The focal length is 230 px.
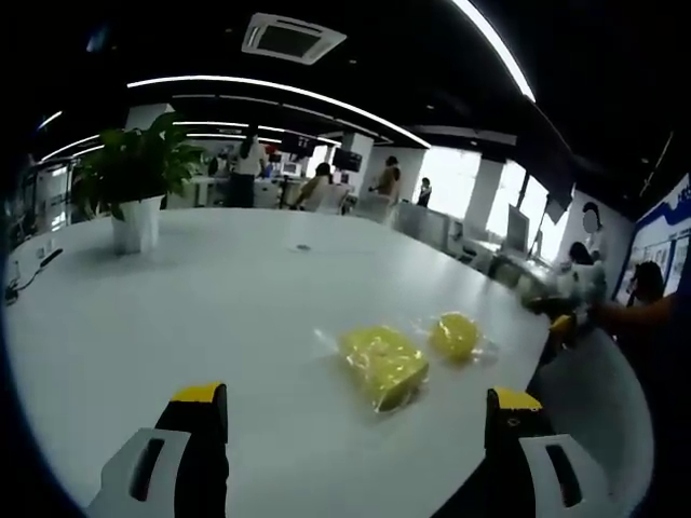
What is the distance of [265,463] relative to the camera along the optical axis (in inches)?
4.96

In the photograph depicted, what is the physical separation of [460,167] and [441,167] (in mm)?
466

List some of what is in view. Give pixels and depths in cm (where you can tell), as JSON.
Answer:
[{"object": "square block", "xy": [380, 364], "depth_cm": 22.7}, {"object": "big white table", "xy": [216, 313], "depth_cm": 27.0}, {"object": "potted plant", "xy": [136, 190]}, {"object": "round block", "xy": [456, 336], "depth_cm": 31.6}]

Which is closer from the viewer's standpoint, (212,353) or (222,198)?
(212,353)

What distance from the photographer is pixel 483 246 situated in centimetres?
205.2

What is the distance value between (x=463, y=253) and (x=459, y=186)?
2548 millimetres

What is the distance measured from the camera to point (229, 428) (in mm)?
142

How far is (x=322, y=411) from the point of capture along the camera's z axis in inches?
7.54

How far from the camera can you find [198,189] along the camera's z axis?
2.350m

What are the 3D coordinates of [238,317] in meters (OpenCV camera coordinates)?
(-0.161, 0.052, 0.278)

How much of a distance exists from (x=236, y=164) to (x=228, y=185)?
284 millimetres

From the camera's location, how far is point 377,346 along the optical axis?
0.249m

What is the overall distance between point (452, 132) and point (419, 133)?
943 millimetres

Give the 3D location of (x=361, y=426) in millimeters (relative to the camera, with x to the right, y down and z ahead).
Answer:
(4, 140, 185)

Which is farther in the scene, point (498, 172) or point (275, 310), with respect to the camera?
point (498, 172)

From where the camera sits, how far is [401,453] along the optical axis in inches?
6.40

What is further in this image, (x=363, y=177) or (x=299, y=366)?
(x=363, y=177)

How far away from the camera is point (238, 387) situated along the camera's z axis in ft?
0.606
